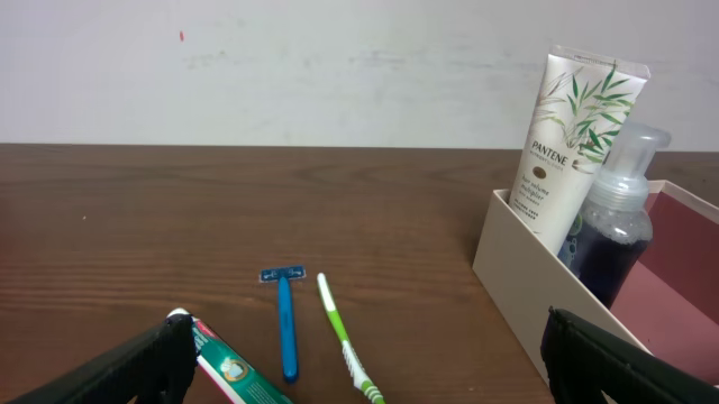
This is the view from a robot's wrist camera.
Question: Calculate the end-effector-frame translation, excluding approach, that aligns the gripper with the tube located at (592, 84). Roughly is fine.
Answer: 6 inches right, then 1 inch up

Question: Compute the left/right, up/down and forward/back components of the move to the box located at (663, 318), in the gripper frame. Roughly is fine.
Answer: 11 inches right, then 6 inches down, then 7 inches forward

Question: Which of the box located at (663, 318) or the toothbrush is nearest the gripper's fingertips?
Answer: the toothbrush

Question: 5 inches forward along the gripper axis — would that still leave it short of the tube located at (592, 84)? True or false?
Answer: true

